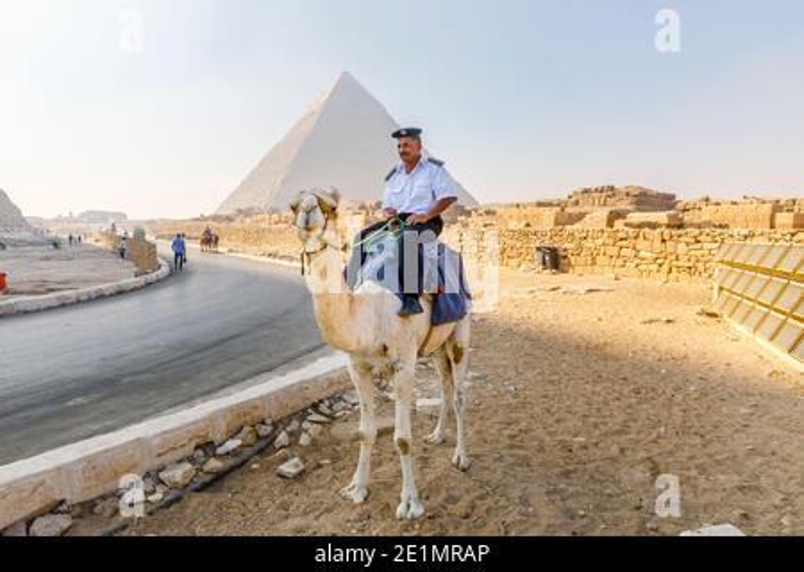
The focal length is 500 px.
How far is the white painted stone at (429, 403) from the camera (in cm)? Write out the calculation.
Endpoints: (415, 403), (440, 403)
Actual size ~ 29.1 cm
Size in pixels = 440 - 415 = 25 px
Distance from the camera = focal length * actual size / size in pixels = 500 * 29.1 / 25 = 582.0 cm
